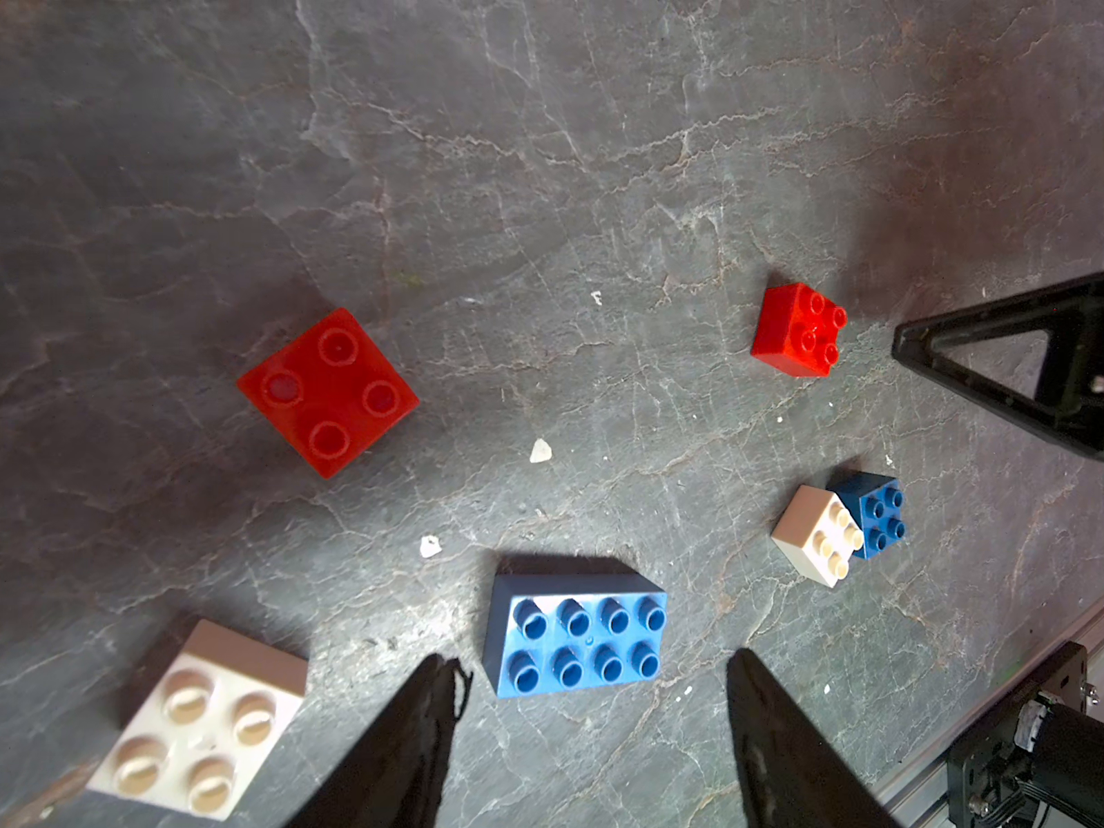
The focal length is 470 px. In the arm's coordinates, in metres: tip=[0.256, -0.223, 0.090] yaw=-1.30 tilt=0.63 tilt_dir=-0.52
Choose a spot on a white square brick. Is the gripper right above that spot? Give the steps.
White square brick: at (195, 744)
Going straight down, the gripper lands at: (485, 555)
Error right in the image ≈ -0.078 m
Error up in the image ≈ -0.026 m
Image right, in the arm's axes = (cos(yaw), sin(yaw)) = (cos(-1.30), sin(-1.30)) = (0.267, -0.964)
Image up, in the arm's axes = (-sin(yaw), cos(yaw)) = (0.964, 0.267)
Move = error right × image right + error up × image up = -0.078 × (0.267, -0.964) + (-0.026) × (0.964, 0.267) = (-0.046, 0.068) m
Goal = tip + move = (0.256, -0.223) + (-0.046, 0.068) = (0.210, -0.155) m
Distance to move = √((-0.046)² + 0.068²) = 0.082 m
Lined up (within 0.02 m)? 0.082 ≥ 0.02, so no
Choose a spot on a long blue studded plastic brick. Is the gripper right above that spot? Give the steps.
Long blue studded plastic brick: at (573, 628)
Going straight down, the gripper lands at: (485, 555)
Error right in the image ≈ 0.025 m
Error up in the image ≈ -0.022 m
Image right, in the arm's axes = (cos(yaw), sin(yaw)) = (cos(-1.30), sin(-1.30)) = (0.267, -0.964)
Image up, in the arm's axes = (-sin(yaw), cos(yaw)) = (0.964, 0.267)
Move = error right × image right + error up × image up = 0.025 × (0.267, -0.964) + (-0.022) × (0.964, 0.267) = (-0.015, -0.030) m
Goal = tip + move = (0.256, -0.223) + (-0.015, -0.030) = (0.241, -0.253) m
Distance to move = √((-0.015)² + (-0.030)²) = 0.034 m
Lined up (within 0.02 m)? 0.034 ≥ 0.02, so no
